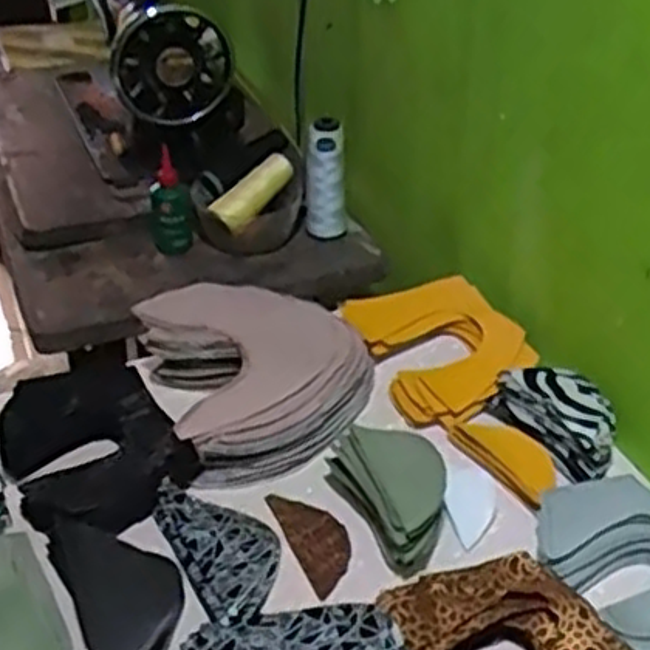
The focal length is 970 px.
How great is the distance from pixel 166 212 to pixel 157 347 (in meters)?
0.23

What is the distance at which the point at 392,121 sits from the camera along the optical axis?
1.10 meters

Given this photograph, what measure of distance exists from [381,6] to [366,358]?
15.85 inches

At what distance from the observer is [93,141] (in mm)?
1254

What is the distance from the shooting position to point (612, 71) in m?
0.71

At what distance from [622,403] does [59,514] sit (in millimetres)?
452

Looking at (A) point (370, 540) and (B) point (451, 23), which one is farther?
(B) point (451, 23)

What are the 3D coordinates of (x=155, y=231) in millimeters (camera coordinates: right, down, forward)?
(-185, -103, 1065)

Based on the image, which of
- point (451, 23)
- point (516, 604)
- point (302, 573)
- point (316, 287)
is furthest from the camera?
point (316, 287)

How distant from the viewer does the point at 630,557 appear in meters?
0.70

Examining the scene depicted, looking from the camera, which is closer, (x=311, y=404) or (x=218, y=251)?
(x=311, y=404)

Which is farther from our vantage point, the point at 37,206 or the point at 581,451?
the point at 37,206

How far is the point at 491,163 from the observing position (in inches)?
35.25

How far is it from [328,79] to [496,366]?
1.619 ft

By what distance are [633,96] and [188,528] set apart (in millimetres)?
457

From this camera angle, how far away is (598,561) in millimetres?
695

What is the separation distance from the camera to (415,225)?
1.06 metres

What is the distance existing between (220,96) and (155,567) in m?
0.60

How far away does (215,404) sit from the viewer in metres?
0.80

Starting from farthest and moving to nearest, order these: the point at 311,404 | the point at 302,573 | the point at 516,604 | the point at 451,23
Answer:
the point at 451,23 → the point at 311,404 → the point at 302,573 → the point at 516,604

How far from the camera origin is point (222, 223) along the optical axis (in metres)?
1.05

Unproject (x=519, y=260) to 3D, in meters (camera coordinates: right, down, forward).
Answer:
(0.178, -0.059, 0.879)

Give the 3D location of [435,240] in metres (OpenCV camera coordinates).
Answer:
(0.118, -0.090, 1.023)
